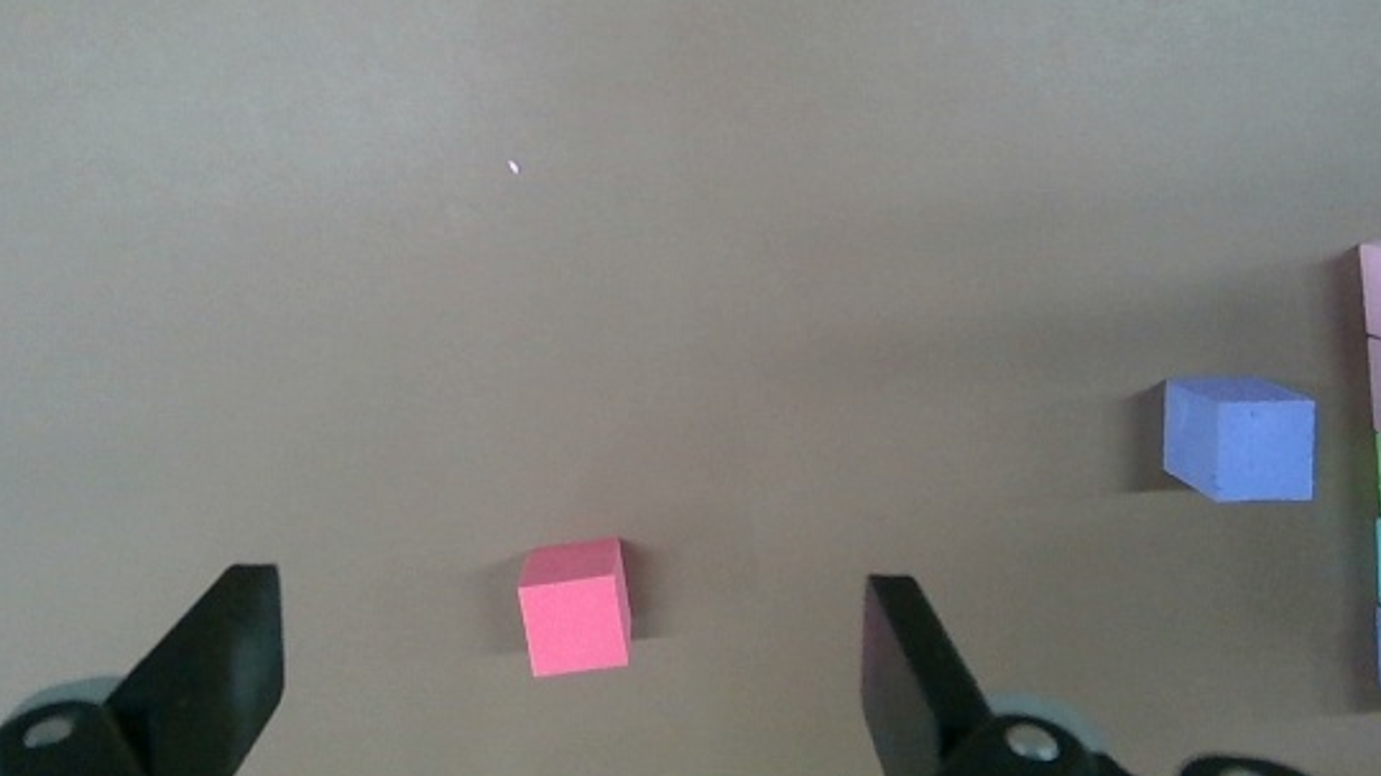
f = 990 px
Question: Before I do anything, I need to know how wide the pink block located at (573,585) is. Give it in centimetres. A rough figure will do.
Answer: 6 centimetres

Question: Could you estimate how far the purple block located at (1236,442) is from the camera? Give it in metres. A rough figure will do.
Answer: 0.59 metres

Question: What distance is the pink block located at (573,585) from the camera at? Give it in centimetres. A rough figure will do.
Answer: 60 centimetres

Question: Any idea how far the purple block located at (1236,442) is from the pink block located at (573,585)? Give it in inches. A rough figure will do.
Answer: 16 inches

